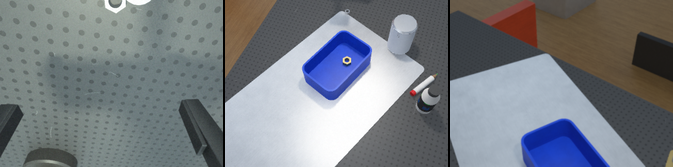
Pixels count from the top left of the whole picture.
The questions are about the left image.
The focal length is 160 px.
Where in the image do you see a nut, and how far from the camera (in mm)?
[110, 5], 129 mm

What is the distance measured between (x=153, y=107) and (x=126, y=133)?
6.8cm

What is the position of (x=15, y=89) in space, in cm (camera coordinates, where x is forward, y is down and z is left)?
(20.2, 0.7, 11.4)

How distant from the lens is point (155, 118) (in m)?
0.231

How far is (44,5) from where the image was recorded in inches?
5.52

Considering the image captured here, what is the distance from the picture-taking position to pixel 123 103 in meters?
0.214

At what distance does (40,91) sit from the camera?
0.666 feet

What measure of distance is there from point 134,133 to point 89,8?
0.191 metres

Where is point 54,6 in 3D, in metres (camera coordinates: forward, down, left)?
(0.140, -0.065, 0.048)

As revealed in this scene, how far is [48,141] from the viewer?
0.272 m

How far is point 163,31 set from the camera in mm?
151

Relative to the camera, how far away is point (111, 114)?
22.7 centimetres

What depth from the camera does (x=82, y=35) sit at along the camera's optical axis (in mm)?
156
